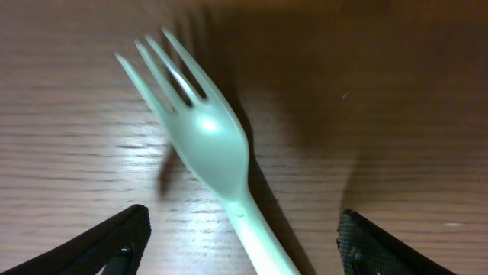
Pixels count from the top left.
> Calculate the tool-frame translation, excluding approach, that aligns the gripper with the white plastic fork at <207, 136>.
left by 0.5 inches, up by 1.4 inches
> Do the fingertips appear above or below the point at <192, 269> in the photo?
above
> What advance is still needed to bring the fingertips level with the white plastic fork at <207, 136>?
0.3 inches
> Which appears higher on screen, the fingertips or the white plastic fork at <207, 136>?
the white plastic fork at <207, 136>
